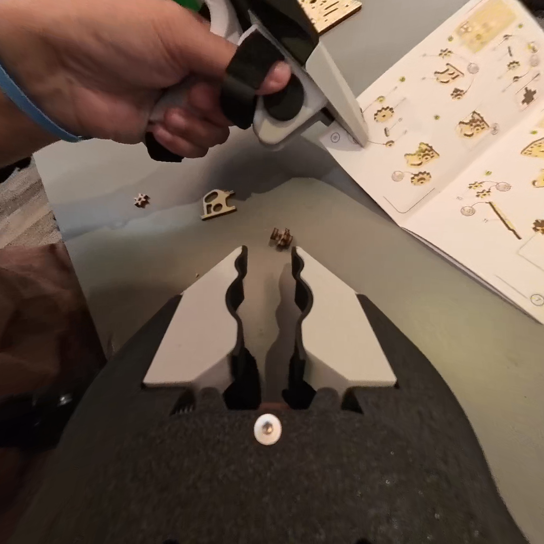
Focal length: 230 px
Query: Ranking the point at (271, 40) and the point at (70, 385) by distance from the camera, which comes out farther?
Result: the point at (70, 385)
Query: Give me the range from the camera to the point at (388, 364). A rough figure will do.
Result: 0.07 m
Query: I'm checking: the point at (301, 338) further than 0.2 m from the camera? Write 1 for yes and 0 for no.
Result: 0
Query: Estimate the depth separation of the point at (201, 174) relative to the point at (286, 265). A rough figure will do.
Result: 0.06 m
